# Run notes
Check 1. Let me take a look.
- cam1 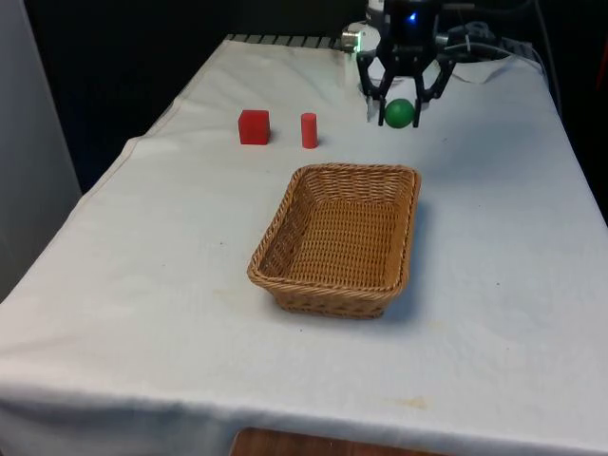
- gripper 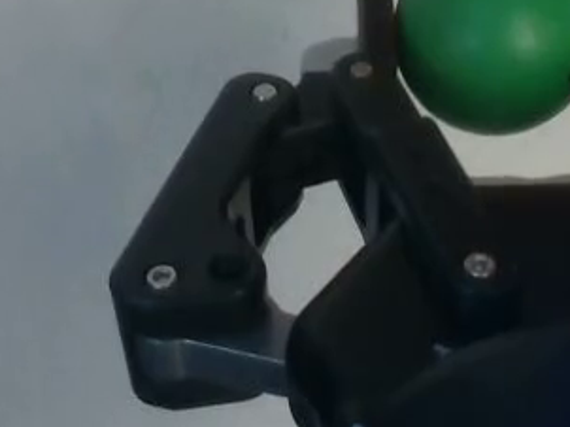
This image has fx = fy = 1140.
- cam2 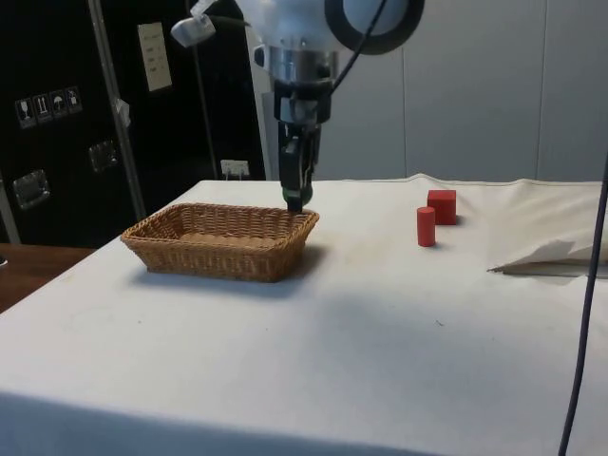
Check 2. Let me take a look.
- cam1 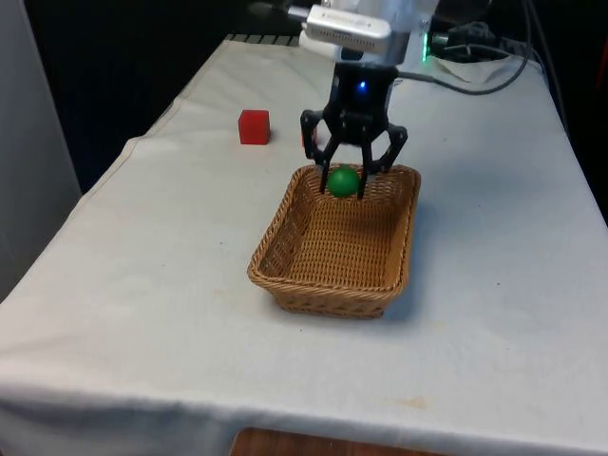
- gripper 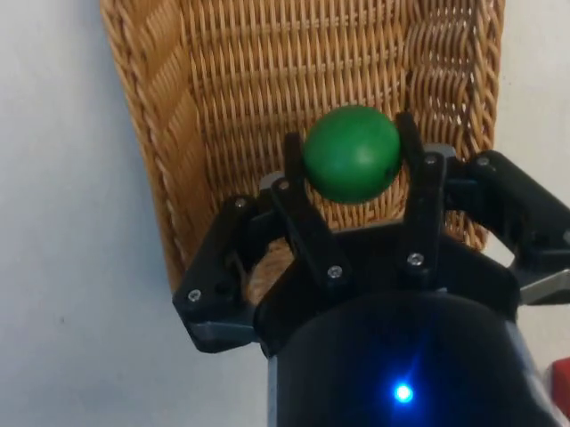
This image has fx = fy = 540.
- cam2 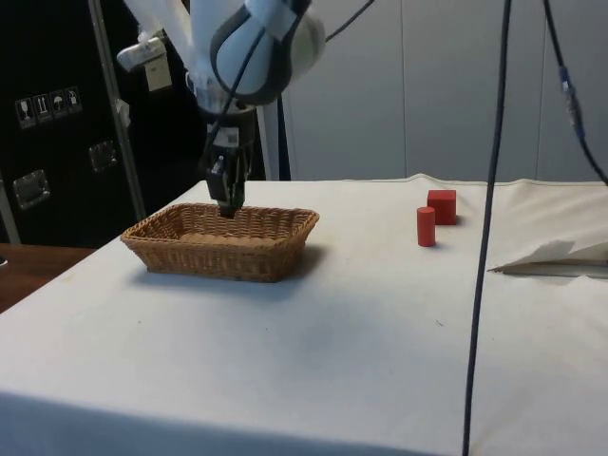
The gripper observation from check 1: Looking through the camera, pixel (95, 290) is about 45.9 cm away.
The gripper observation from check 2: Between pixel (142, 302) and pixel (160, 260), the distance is 3.8 cm.
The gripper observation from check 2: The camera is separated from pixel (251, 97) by 31.9 cm.
